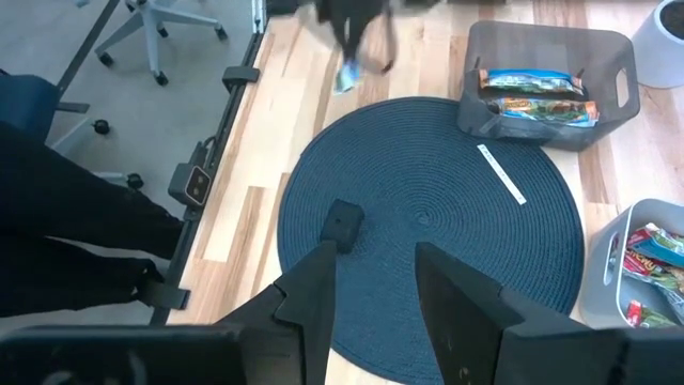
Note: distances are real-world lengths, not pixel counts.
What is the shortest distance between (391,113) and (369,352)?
327mm

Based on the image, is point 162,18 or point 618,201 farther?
point 162,18

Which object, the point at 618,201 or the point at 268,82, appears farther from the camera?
the point at 268,82

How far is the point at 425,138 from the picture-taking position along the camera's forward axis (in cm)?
49.3

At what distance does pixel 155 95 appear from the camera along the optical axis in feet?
5.503

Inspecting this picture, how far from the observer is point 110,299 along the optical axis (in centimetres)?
99.7

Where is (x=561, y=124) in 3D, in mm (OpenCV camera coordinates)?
(271, -87, 424)

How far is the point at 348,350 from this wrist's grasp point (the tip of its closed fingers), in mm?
324

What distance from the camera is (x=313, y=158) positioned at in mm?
498

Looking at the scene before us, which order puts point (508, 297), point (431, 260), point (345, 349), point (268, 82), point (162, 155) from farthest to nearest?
point (162, 155), point (268, 82), point (345, 349), point (431, 260), point (508, 297)

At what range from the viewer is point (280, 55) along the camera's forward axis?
0.591 m

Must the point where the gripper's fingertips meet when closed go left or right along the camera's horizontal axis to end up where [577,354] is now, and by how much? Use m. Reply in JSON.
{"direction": "right", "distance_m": 0.018}

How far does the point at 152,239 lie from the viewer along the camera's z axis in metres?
1.025

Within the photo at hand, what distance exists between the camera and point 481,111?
441mm

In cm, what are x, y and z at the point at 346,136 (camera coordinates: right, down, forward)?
(0.6, -8.6, 50.8)

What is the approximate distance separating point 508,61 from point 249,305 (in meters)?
0.554

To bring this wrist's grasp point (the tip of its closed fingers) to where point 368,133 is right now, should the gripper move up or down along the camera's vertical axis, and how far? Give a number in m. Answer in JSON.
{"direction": "up", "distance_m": 0.109}

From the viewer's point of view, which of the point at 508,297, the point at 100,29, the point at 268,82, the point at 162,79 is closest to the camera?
the point at 508,297

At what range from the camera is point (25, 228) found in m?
0.727

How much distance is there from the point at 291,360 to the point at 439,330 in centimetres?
4.6

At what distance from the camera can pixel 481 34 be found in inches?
18.56

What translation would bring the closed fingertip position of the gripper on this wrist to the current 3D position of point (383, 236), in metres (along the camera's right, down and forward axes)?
(0.041, 0.035, 0.332)

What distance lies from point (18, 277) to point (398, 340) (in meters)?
0.832

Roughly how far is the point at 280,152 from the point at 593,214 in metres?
0.422

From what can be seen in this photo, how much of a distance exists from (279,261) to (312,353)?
1.264 feet

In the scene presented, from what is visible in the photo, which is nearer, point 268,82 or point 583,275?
point 583,275

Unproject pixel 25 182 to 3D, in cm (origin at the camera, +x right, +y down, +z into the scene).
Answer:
(-62.7, -2.5, 67.6)
